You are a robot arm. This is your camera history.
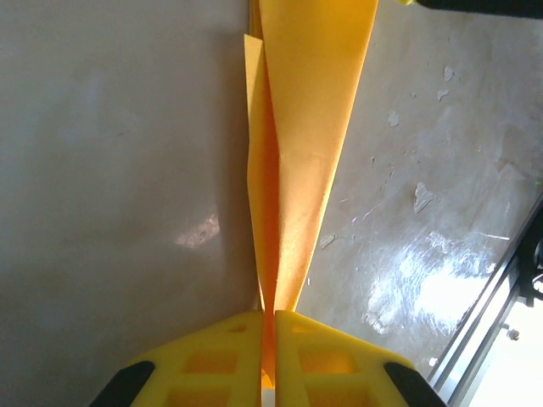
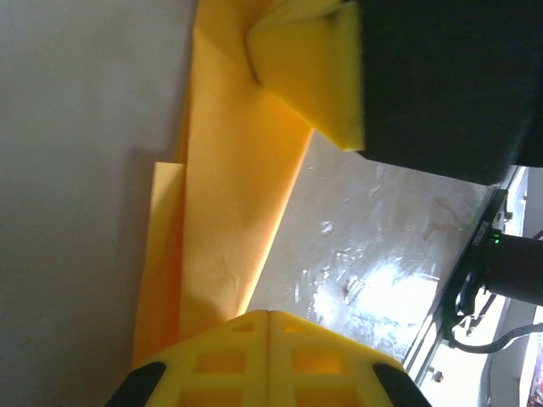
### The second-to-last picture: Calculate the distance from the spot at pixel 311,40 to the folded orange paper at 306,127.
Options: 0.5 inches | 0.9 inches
0.9 inches

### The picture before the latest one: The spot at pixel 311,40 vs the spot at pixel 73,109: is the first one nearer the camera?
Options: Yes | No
No

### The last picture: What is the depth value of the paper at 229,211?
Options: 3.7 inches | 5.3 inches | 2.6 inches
3.7 inches

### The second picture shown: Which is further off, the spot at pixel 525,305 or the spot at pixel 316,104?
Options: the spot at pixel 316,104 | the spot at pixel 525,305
the spot at pixel 525,305

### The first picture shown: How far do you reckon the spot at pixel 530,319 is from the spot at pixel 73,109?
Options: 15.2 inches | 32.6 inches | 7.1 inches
15.2 inches

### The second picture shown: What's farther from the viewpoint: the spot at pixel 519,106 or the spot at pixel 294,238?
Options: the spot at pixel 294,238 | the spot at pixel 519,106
the spot at pixel 294,238

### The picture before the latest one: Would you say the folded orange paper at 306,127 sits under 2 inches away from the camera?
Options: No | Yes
No

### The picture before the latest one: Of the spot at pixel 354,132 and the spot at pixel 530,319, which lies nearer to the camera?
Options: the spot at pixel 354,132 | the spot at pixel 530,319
the spot at pixel 354,132

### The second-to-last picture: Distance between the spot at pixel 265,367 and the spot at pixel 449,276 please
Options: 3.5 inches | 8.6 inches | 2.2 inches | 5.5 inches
5.5 inches

